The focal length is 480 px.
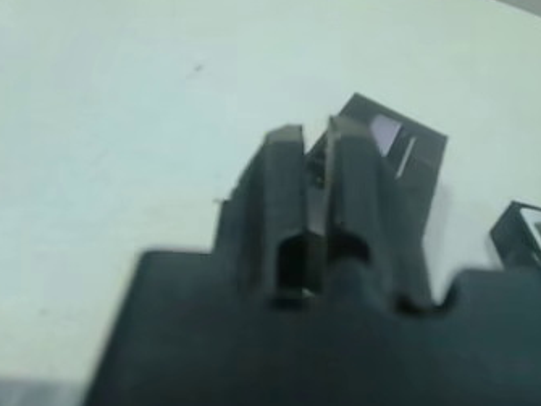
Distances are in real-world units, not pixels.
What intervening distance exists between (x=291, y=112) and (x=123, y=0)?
5.49 inches

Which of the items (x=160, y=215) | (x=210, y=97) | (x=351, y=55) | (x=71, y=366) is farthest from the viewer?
(x=351, y=55)

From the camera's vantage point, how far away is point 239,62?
11.30 inches

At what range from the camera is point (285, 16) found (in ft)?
1.21

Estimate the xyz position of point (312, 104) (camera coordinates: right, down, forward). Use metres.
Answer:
(0.024, -0.058, 0.274)

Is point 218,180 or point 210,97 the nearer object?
point 218,180

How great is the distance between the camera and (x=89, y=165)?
0.19 m

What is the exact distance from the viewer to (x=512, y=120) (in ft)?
1.12

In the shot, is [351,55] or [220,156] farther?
[351,55]

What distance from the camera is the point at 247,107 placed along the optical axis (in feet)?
0.82

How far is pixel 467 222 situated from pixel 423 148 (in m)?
0.04

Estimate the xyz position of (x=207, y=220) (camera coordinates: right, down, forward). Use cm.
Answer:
(-2.4, 0.7, 18.5)

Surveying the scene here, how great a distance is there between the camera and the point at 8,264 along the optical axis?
0.503ft

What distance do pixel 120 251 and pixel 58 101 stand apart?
0.291 feet

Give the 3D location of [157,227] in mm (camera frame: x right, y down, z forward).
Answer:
(-40, 8, 177)

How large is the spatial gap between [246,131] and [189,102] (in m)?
0.03

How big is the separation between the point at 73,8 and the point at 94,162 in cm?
13.8

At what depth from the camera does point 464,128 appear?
0.31 meters

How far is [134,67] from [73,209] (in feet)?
0.35

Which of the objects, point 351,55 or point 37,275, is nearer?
point 37,275

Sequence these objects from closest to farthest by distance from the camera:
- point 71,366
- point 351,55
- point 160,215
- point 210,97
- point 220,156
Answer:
point 71,366
point 160,215
point 220,156
point 210,97
point 351,55

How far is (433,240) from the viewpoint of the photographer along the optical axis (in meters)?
0.21

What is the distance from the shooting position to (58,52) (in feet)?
0.80
